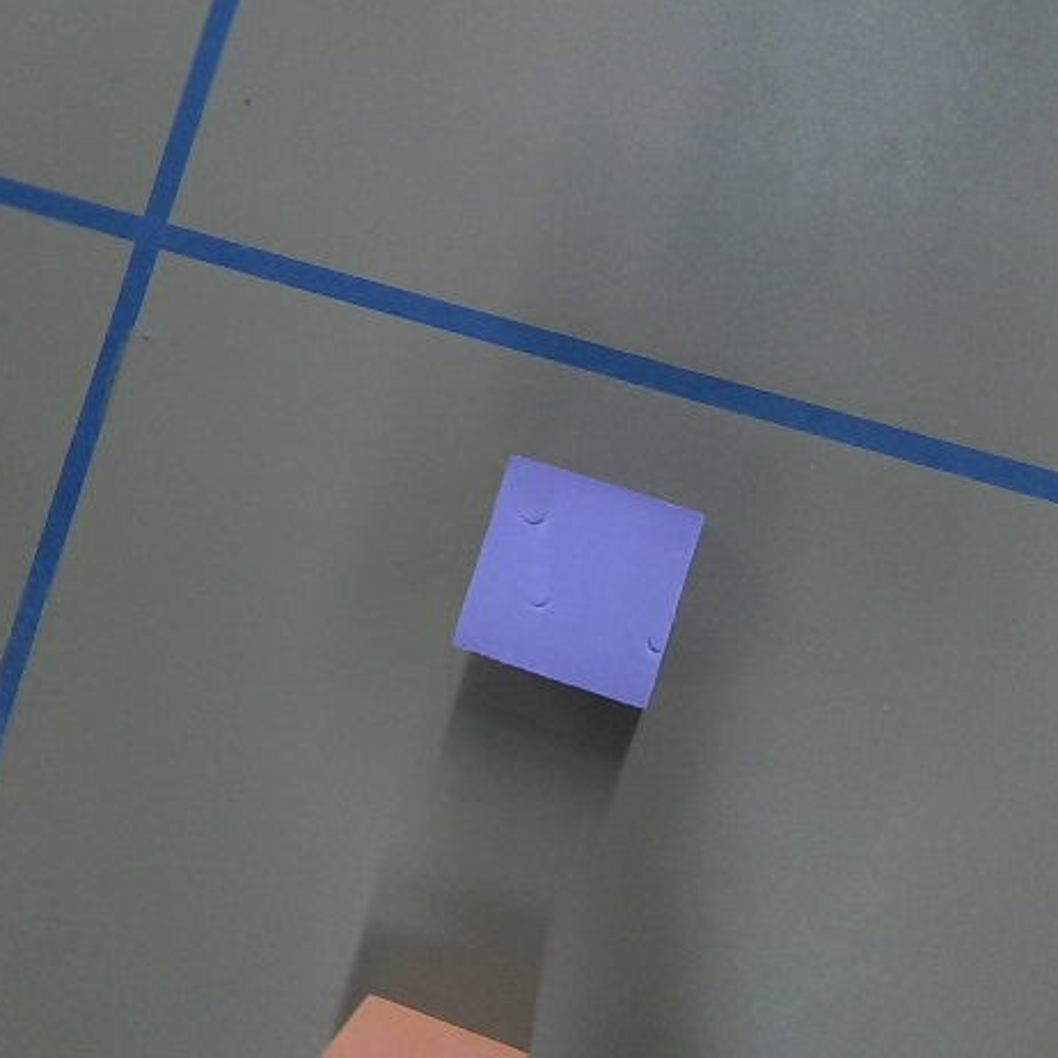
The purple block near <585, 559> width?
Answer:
0.060 m
